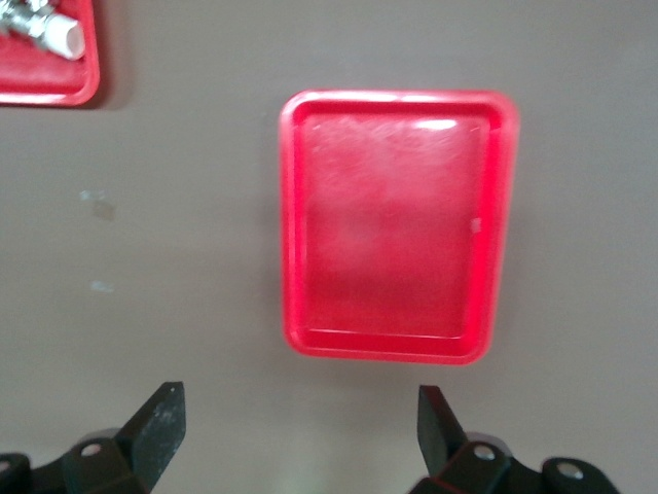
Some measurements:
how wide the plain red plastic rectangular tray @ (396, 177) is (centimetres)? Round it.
Something like 27 cm.
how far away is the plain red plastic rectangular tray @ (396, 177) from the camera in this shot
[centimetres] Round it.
I'd say 49 cm.
